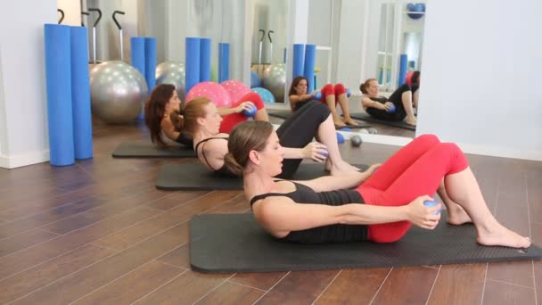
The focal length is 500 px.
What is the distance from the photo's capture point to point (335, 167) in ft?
11.8

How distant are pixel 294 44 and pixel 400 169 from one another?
4.04 m

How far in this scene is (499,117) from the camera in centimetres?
490

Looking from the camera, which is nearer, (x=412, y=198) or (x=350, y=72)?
(x=412, y=198)

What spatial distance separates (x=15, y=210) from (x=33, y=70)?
150 centimetres

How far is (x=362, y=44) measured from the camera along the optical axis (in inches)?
206

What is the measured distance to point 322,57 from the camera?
5.64 metres

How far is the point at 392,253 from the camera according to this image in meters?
2.22

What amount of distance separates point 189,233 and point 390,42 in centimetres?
335

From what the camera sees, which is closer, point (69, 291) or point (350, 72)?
point (69, 291)

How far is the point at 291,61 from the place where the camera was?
623 cm

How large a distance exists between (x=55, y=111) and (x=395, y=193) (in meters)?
2.87

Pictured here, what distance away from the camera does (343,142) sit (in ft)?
17.7

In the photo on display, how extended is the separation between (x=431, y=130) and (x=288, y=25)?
7.31 ft

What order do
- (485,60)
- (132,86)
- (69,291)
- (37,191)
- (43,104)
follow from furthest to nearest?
1. (132,86)
2. (485,60)
3. (43,104)
4. (37,191)
5. (69,291)

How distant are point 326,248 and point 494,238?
0.78 m

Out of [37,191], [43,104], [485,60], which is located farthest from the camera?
[485,60]

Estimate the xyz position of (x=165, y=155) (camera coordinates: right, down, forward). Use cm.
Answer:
(-91, 3, 434)

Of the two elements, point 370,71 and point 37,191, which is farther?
point 370,71

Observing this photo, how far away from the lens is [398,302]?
1847 millimetres

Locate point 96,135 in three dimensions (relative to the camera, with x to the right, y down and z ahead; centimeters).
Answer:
(-187, -19, 540)

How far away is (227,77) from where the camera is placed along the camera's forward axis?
6.91 m

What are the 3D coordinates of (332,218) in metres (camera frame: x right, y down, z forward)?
(0.25, 0.26, 2.02)
